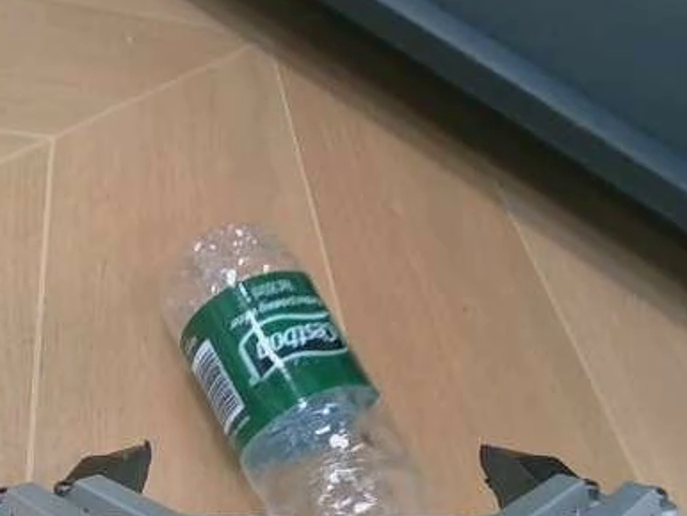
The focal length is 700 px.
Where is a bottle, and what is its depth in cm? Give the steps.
Location: (294, 401)
Endpoints: (219, 421), (352, 352)
Span in the image = sqrt((352 - 219)**2 + (421 - 352)**2) = 150 px
True span ~ 5.6 cm
Distance from the camera = focal length * true span / span in the image = 700 * 5.6 / 150 = 26.1 cm
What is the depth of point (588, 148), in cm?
37.9
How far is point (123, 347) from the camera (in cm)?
29.4
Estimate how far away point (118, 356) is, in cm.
29.0
